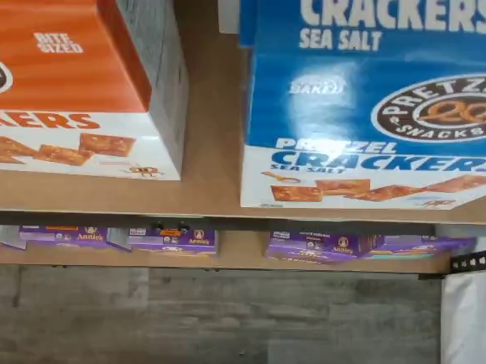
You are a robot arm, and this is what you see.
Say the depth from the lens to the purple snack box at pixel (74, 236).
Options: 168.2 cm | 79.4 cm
79.4 cm
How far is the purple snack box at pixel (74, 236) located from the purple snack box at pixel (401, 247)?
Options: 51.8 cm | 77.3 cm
51.8 cm
